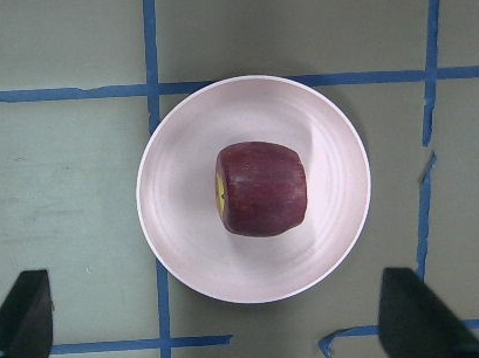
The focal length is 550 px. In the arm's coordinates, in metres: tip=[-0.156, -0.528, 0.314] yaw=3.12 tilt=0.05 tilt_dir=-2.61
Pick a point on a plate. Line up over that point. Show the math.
Plate: pixel (231, 268)
Going straight down, the gripper lands at: (180, 132)
Error right in the image ≈ 0.044 m
Error up in the image ≈ -0.126 m
Image right, in the arm's axes = (cos(yaw), sin(yaw)) = (cos(3.12), sin(3.12)) = (-1.000, 0.022)
Image up, in the arm's axes = (-sin(yaw), cos(yaw)) = (-0.022, -1.000)
Move = error right * image right + error up * image up = 0.044 * (-1.000, 0.022) + (-0.126) * (-0.022, -1.000) = (-0.041, 0.127) m
Target = tip + move = (-0.156, -0.528) + (-0.041, 0.127) = (-0.197, -0.401) m
Length of the move = sqrt((-0.041)^2 + 0.127^2) = 0.133 m
Already lined up (within 0.02 m)? 0.133 >= 0.02, so no
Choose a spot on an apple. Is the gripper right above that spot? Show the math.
Apple: pixel (260, 176)
Going straight down, the gripper lands at: (180, 132)
Error right in the image ≈ 0.057 m
Error up in the image ≈ -0.026 m
Image right, in the arm's axes = (cos(yaw), sin(yaw)) = (cos(3.12), sin(3.12)) = (-1.000, 0.022)
Image up, in the arm's axes = (-sin(yaw), cos(yaw)) = (-0.022, -1.000)
Move = error right * image right + error up * image up = 0.057 * (-1.000, 0.022) + (-0.026) * (-0.022, -1.000) = (-0.056, 0.027) m
Target = tip + move = (-0.156, -0.528) + (-0.056, 0.027) = (-0.212, -0.501) m
Length of the move = sqrt((-0.056)^2 + 0.027^2) = 0.062 m
Lined up (within 0.02 m)? 0.062 >= 0.02, so no
